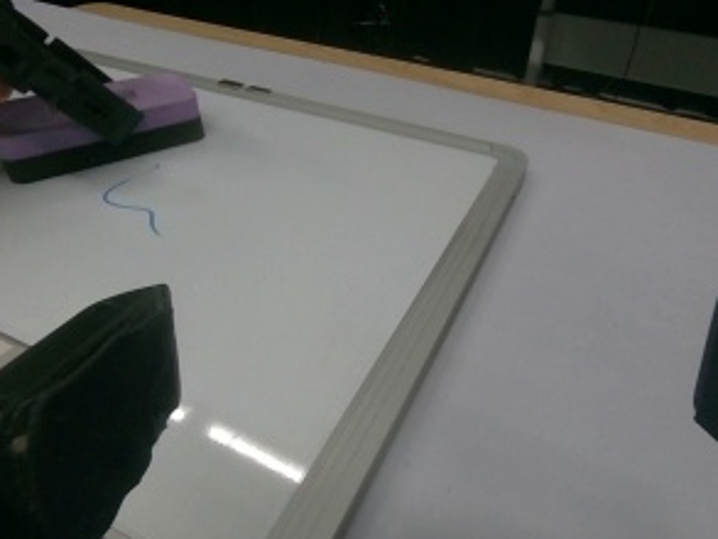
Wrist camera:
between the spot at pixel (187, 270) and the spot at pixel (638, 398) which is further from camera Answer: The spot at pixel (187, 270)
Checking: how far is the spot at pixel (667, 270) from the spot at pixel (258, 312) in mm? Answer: 197 millimeters
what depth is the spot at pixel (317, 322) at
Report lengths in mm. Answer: 219 millimeters
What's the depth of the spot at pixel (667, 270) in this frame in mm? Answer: 255 millimeters
